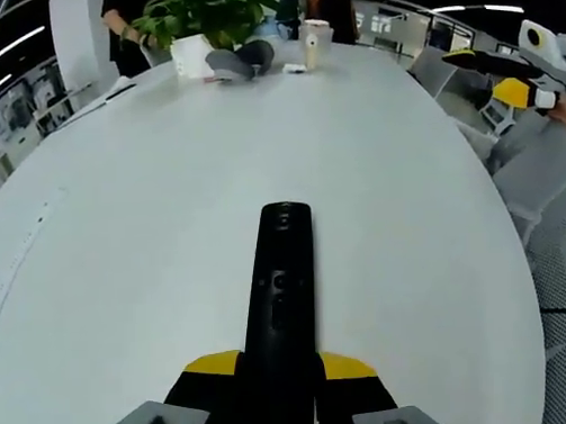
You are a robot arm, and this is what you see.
So how far away from us is the black remote control at pixel 279,310 in this picture? Use centimeters.
11.1

What is the direct line distance between the white counter at pixel 135,226 and the black remote control at pixel 279,310? Use centimeters.
15.5

Given pixel 160,176 and the white counter at pixel 135,226, return the one closer to the camera.
white counter at pixel 135,226

Give me the depth of pixel 206,280. Use centimeters.
15.0

How far does the camera sit from pixel 314,114? Use centimeters.
32.7

Is pixel 455,236 out past 9 centimeters from the camera?
yes

